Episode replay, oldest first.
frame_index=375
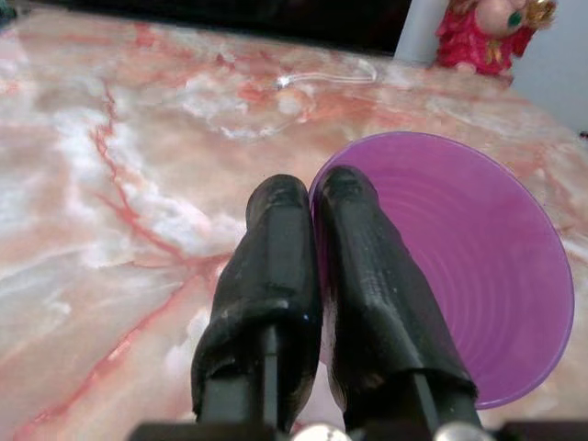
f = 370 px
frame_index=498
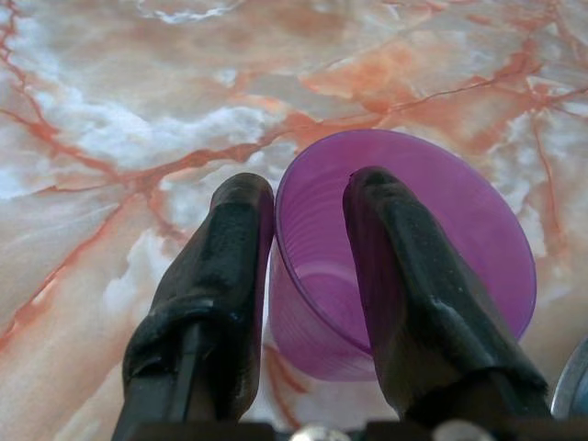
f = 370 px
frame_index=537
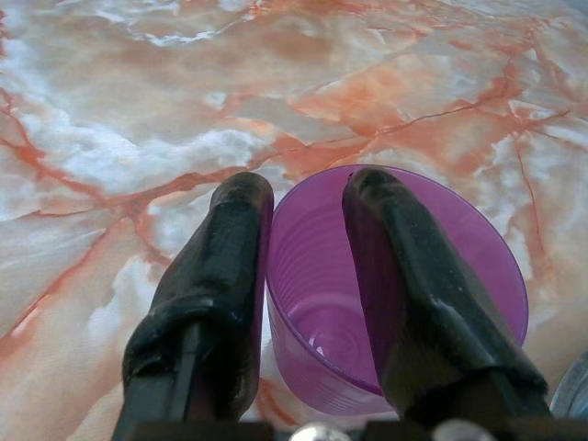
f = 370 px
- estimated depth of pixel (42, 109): 26.0 cm
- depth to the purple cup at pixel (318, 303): 18.1 cm
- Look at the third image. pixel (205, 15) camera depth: 38.2 cm
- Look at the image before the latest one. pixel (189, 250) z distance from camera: 7.0 cm
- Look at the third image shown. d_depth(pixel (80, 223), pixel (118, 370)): 4.5 cm
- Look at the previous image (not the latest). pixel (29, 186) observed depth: 20.8 cm
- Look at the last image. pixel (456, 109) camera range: 33.0 cm
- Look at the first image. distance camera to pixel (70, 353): 20.3 cm
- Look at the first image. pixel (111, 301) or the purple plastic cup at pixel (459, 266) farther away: pixel (111, 301)
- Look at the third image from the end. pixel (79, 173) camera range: 31.9 cm
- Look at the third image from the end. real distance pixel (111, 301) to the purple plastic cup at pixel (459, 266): 20.2 cm
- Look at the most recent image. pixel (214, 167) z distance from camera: 24.3 cm
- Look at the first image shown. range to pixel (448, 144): 12.0 cm
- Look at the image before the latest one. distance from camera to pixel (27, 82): 26.3 cm
